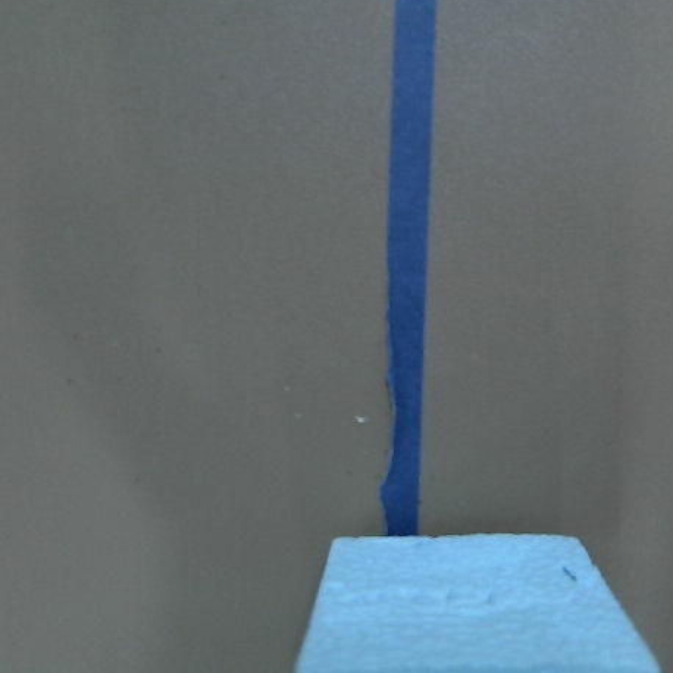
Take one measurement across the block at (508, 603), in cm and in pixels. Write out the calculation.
True size ≈ 5.6 cm
Endpoints: (316, 603), (617, 603)
Size in pixels = 617 − 316 = 301 px
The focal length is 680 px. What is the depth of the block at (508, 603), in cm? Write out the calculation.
Depth = focal length × true size / size in pixels = 680 × 5.6 / 301 = 12.7 cm
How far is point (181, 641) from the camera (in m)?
0.172
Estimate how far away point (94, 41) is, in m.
0.162
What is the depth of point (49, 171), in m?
0.163
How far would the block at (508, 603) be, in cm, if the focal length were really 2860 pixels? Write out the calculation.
Depth = focal length × true size / size in pixels = 2860 × 5.6 / 301 = 53.2 cm
